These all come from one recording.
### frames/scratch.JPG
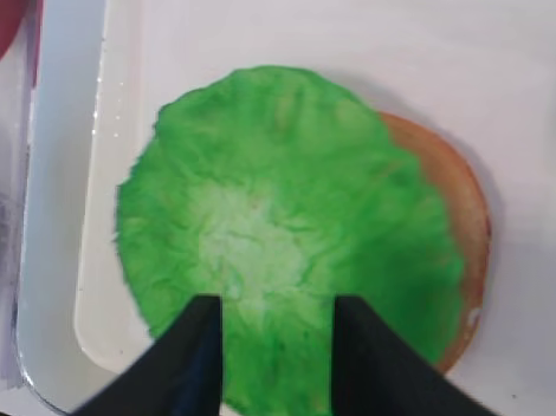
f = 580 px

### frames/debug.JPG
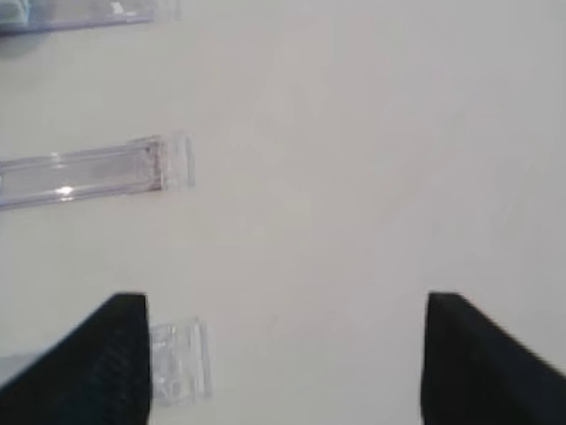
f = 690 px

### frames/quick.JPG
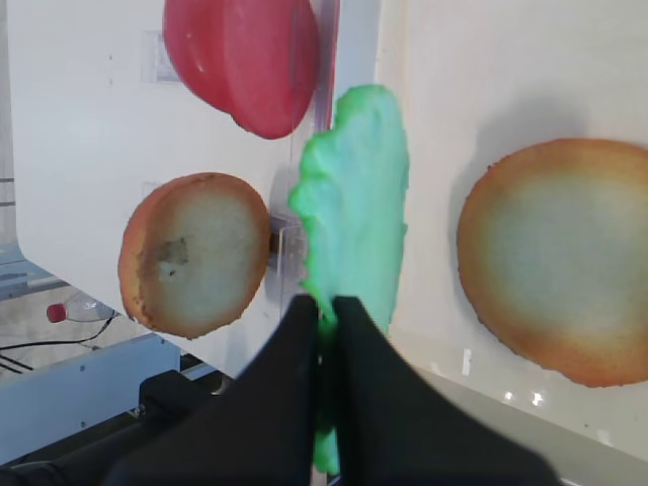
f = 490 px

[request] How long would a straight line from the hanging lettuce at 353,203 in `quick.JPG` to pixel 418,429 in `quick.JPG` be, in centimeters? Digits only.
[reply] 7.0
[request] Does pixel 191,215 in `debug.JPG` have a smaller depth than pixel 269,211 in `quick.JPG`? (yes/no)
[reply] no
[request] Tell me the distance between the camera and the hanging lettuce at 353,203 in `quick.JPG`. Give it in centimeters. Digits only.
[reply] 12.6
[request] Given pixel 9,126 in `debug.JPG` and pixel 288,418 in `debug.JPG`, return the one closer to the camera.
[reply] pixel 288,418 in `debug.JPG`
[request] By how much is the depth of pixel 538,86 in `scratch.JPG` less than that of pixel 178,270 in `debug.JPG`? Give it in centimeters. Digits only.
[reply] 19.6
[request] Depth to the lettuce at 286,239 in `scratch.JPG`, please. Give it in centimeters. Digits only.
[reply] 19.2
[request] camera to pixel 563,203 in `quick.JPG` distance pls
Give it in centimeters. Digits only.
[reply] 19.7
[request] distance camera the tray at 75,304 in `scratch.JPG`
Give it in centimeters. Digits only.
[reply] 25.8
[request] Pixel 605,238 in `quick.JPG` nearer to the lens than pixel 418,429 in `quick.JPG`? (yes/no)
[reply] no
